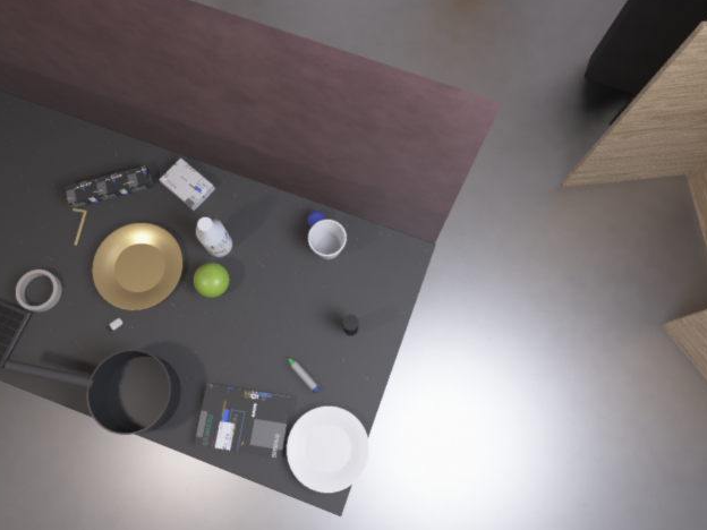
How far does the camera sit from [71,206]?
1.518 metres

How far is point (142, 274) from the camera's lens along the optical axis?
1.476 m

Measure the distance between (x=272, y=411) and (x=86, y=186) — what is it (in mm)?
671

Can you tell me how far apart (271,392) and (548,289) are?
3.630 ft

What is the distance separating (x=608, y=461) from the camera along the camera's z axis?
79.22 inches

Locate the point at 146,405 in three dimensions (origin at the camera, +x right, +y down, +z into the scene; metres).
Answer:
(-0.446, 0.303, 1.408)

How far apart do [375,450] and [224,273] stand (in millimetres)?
876

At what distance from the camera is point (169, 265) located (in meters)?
1.477

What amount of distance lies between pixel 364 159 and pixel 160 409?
717 mm

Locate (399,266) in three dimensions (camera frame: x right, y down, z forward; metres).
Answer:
(0.105, 0.003, 1.489)

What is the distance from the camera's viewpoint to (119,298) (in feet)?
4.767

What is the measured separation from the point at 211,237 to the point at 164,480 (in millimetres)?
980

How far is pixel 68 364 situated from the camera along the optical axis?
1431 millimetres

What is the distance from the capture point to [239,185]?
5.032ft

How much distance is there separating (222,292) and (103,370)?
29.3 cm

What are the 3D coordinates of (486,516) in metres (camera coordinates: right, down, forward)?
(0.397, 0.752, 1.972)

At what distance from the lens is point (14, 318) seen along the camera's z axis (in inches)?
56.57

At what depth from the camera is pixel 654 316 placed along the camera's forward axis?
2120 mm
